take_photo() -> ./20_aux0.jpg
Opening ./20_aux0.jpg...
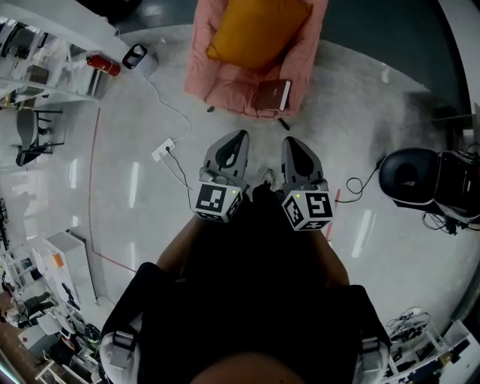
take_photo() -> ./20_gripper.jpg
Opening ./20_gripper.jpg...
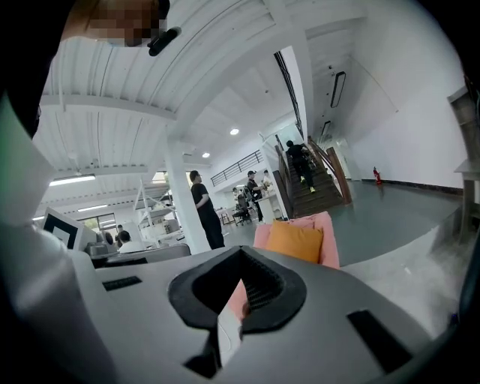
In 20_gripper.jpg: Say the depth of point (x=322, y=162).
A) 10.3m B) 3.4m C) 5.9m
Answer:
B
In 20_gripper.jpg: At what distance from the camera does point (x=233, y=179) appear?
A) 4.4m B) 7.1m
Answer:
B
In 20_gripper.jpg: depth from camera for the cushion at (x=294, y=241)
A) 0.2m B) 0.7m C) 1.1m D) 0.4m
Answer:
B
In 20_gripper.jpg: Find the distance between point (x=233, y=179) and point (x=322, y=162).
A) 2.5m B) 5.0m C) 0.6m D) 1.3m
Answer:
B
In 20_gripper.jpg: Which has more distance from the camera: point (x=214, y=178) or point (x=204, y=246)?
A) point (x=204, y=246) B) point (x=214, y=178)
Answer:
B
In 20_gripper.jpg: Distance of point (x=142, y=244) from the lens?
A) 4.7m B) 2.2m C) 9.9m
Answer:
B
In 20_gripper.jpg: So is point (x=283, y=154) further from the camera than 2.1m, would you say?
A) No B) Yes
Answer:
B
